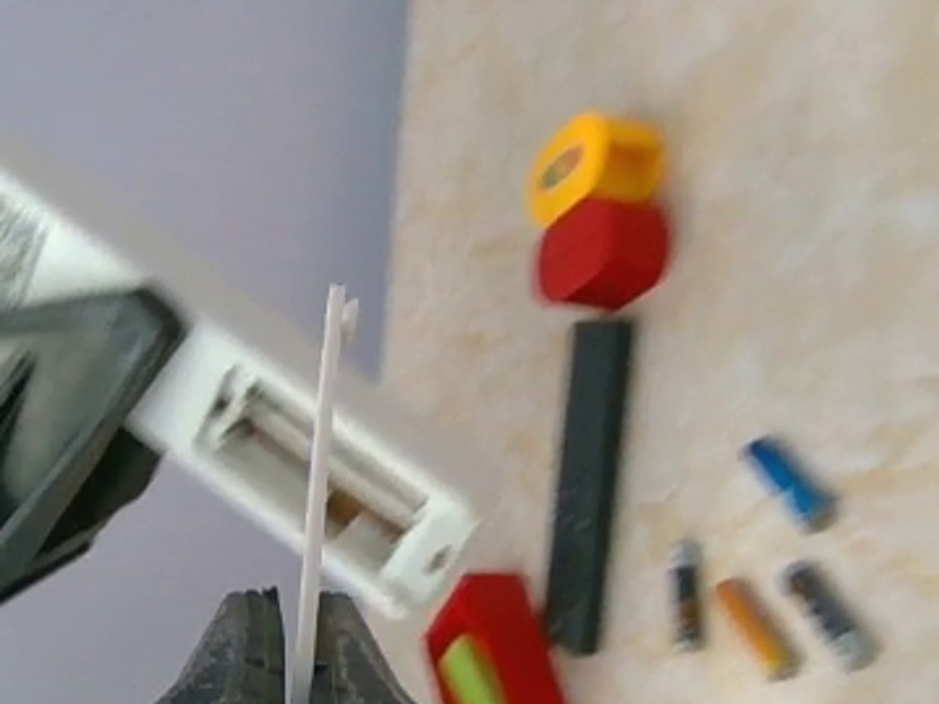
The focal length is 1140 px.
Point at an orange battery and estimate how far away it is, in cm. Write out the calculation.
Position in the image: (738, 600)
Opposite edges: (724, 579), (789, 674)
Span in the image = √((789 − 724)² + (674 − 579)²) = 115 px
Actual span ≈ 4.2 cm
Distance from the camera = focal length × actual span ÷ span in the image = 1140 × 4.2 ÷ 115 = 41.6 cm
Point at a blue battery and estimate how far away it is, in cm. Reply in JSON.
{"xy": [809, 501], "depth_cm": 38.4}
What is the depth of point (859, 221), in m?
0.379
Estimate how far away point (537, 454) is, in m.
0.569
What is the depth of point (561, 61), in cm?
57.1
